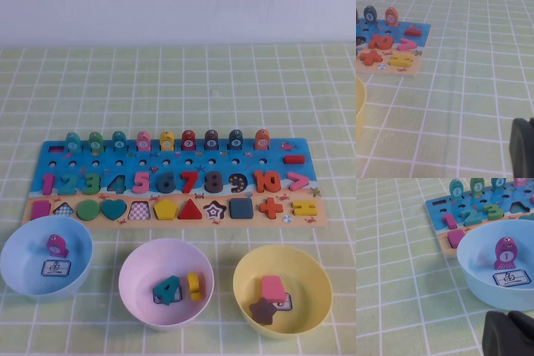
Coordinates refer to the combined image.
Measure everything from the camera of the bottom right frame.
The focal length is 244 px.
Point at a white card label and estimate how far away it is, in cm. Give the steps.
Location: (511, 278)
Edge pixels: (495, 281), (528, 276)
Span in the image = √((528 − 495)² + (281 − 276)²) = 33 px
Actual span ≈ 3.8 cm
Depth = focal length × actual span / span in the image = 244 × 3.8 / 33 = 28.1 cm
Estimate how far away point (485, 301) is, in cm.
26.5
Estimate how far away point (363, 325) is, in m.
0.281
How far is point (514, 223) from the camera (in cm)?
30.1
